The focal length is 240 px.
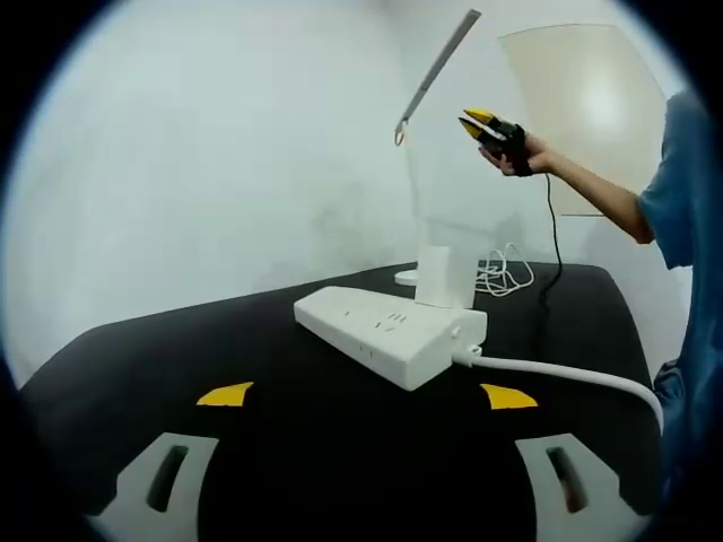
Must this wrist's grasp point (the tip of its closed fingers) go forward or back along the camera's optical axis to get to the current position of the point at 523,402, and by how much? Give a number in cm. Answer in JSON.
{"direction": "back", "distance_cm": 4.7}

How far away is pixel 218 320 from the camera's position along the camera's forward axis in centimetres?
32.6

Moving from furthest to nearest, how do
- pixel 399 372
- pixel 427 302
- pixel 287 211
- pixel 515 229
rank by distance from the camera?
1. pixel 515 229
2. pixel 287 211
3. pixel 427 302
4. pixel 399 372

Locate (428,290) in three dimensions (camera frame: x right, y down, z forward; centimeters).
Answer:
(5.3, 1.1, 20.2)

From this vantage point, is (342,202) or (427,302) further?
(342,202)

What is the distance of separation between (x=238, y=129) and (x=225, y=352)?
57.4 centimetres

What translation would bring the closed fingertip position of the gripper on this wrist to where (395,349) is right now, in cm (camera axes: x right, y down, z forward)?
(2.1, -0.4, 2.5)

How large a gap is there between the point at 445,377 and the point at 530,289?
285 mm

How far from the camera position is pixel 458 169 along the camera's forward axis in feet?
2.592

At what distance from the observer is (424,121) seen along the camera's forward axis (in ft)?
2.760

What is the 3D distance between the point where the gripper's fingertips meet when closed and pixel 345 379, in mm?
53

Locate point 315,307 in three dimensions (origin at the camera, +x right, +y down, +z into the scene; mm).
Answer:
(-59, 34, 266)

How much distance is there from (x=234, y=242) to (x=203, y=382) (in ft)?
1.455

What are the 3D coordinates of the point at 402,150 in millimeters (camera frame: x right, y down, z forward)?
(137, -495, 833)

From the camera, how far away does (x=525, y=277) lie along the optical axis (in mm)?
410

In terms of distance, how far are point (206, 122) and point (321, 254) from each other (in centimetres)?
51.0

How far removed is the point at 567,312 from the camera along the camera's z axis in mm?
207

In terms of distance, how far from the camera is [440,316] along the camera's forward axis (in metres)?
0.172

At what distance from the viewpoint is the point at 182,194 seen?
1.365ft

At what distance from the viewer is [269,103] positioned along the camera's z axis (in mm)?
512

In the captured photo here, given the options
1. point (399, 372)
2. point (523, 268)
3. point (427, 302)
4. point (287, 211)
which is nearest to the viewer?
point (399, 372)

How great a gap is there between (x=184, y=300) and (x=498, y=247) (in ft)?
3.094

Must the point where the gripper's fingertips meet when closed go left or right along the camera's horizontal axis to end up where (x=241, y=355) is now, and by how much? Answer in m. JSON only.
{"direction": "left", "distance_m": 0.126}

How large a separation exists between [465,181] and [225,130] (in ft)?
2.628

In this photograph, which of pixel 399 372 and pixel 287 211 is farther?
pixel 287 211

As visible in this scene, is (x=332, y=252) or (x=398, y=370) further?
(x=332, y=252)

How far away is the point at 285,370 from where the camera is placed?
183 millimetres
